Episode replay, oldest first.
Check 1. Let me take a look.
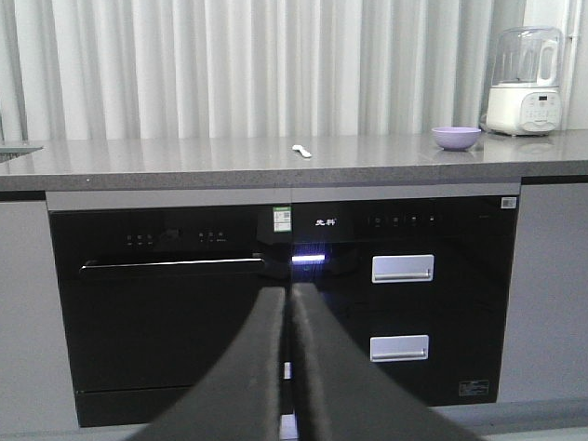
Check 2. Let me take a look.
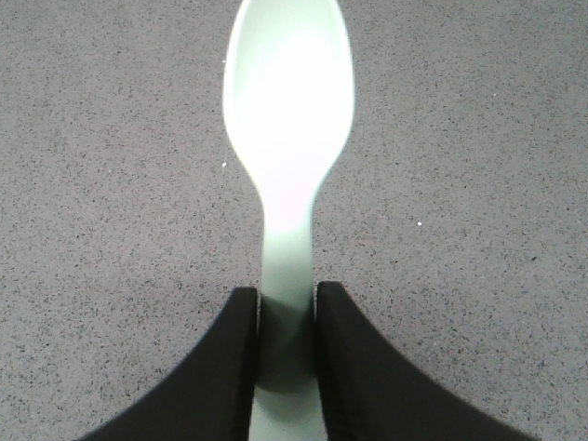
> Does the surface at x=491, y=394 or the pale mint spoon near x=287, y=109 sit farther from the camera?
The surface at x=491, y=394
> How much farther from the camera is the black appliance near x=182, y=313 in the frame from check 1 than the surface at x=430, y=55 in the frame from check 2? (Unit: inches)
26 in
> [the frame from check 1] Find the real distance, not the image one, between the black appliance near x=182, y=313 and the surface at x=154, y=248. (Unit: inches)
About 7 in
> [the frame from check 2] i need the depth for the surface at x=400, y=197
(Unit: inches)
About 18 in
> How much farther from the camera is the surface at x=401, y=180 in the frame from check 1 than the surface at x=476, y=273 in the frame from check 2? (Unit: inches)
28 in
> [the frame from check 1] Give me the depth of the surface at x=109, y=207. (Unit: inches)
About 43 in
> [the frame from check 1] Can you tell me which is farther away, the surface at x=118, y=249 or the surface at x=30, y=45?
The surface at x=30, y=45
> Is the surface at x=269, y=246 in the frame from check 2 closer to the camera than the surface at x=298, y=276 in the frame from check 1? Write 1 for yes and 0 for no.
1
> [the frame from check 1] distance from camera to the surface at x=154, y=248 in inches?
About 45 in
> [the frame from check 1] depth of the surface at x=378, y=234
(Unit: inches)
About 47 in
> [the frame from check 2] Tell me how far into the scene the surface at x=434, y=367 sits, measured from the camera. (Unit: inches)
About 16 in
